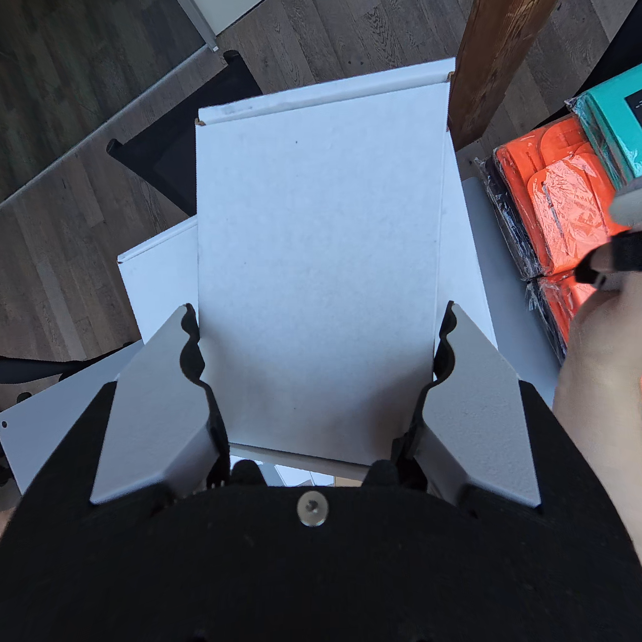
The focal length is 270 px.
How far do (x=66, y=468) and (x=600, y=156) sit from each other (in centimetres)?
97.8

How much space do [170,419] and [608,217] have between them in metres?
0.932

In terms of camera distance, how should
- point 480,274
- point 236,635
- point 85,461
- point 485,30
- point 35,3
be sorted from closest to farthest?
point 236,635
point 85,461
point 480,274
point 485,30
point 35,3

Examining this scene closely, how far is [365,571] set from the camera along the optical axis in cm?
4.3

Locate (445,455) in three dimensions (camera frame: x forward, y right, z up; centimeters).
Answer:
(6.3, 2.9, -3.1)

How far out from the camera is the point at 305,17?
5.361 ft

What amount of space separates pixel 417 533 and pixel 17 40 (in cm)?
395.2

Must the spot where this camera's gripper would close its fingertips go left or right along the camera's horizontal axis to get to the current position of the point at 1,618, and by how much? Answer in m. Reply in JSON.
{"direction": "left", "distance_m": 0.049}

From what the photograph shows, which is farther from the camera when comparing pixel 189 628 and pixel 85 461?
pixel 85 461

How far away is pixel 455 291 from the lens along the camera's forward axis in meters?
0.175

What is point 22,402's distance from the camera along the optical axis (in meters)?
1.315

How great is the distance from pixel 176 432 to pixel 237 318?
64 millimetres

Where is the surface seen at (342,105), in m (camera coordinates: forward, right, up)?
(0.104, 0.008, 0.083)

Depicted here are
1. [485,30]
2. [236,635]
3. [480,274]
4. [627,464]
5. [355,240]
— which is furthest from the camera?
[485,30]

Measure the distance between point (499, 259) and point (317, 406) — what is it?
945mm

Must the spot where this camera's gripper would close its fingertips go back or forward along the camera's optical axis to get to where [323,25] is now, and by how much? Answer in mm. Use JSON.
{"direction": "forward", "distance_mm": 1460}

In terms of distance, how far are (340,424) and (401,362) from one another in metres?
0.038

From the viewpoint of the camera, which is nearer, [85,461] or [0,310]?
[85,461]

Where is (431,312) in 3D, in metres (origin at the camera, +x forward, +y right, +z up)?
(0.101, 0.042, 0.003)

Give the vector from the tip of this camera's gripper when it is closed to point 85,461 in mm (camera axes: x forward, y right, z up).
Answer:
(-91, -54, -47)

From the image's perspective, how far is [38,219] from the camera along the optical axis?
2221 mm

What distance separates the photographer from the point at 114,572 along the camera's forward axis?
4.3cm

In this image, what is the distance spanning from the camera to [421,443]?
0.070 metres

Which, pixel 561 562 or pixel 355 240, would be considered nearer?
pixel 561 562

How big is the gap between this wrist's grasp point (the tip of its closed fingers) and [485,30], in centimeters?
130.0

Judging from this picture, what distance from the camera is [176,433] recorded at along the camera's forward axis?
0.068 m

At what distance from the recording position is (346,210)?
10.8 centimetres
